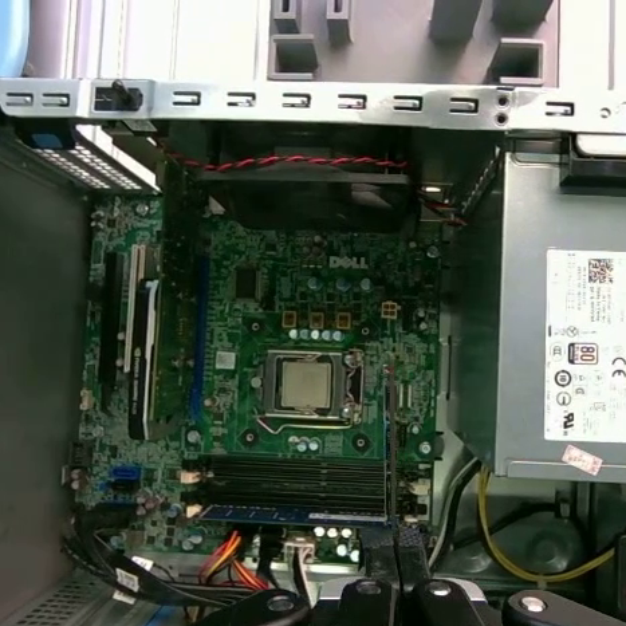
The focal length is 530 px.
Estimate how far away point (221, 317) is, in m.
0.363
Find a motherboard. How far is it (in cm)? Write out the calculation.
Position in the image: (259, 374)
Opposite edges: (86, 352), (437, 385)
Size in pixels = √((437 − 86)² + (385 − 352)²) = 353 px
True size ≈ 24.1 cm
Depth = focal length × true size ÷ size in pixels = 530 × 24.1 ÷ 353 = 36.2 cm
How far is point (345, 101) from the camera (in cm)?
20.8
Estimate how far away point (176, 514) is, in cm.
34.7
